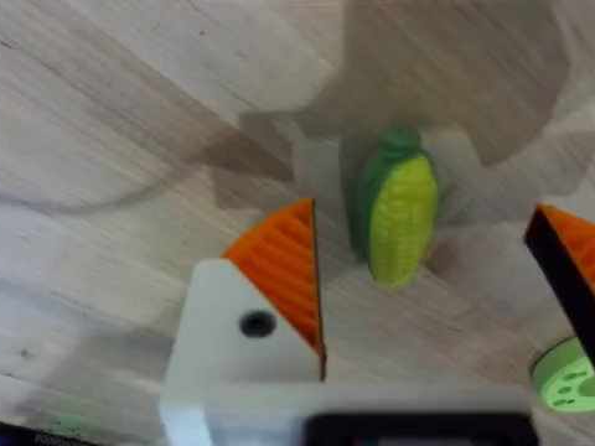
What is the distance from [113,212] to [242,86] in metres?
0.084

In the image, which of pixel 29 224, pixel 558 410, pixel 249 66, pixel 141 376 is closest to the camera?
pixel 249 66

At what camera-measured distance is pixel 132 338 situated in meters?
0.253

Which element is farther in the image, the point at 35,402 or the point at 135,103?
the point at 35,402

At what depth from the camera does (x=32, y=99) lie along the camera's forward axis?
0.589 feet

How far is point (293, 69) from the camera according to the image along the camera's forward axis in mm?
180

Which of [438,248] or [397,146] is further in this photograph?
[438,248]

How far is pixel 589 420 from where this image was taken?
0.347 meters

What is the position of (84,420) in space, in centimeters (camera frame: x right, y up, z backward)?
(-13.6, -12.7, -29.3)

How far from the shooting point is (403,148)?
0.186 metres

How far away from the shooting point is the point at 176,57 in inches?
6.87

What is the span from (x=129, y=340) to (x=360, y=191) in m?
0.154

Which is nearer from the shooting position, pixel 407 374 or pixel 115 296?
pixel 115 296

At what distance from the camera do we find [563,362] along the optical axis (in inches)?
11.31

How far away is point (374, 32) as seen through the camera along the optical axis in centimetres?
17.4

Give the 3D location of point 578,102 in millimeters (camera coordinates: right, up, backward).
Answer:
(125, 54, -197)

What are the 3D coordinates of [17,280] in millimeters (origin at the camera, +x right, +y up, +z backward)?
(-136, -28, -225)

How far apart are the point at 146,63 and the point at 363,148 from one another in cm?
9.5

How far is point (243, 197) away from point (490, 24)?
4.94 inches

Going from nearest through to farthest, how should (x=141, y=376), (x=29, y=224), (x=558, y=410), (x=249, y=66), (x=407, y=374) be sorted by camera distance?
(x=249, y=66)
(x=29, y=224)
(x=141, y=376)
(x=407, y=374)
(x=558, y=410)

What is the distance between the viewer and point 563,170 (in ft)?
0.706

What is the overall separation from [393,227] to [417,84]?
60 mm

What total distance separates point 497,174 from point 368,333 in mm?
118
